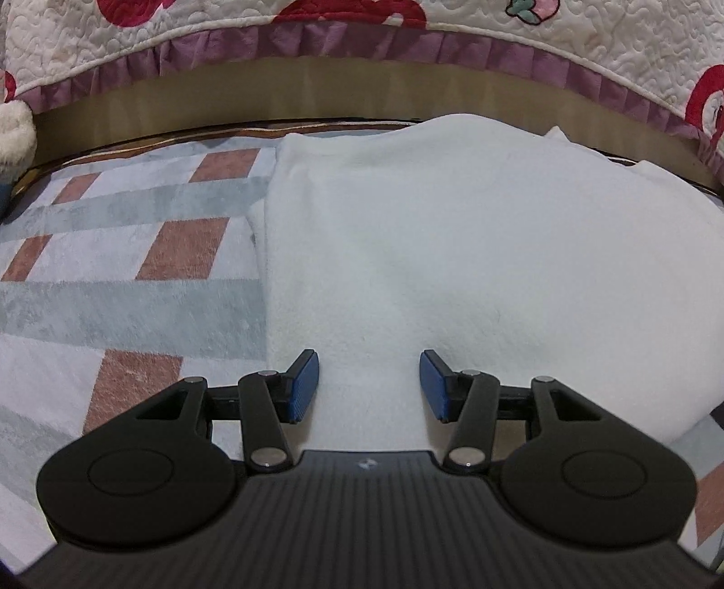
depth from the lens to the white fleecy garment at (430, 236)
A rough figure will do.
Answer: 8 in
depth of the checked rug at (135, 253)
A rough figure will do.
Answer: 10 in
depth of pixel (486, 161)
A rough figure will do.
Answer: 10 in
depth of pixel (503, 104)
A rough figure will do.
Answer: 15 in
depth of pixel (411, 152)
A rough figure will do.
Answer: 10 in
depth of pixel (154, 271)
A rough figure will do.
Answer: 9 in
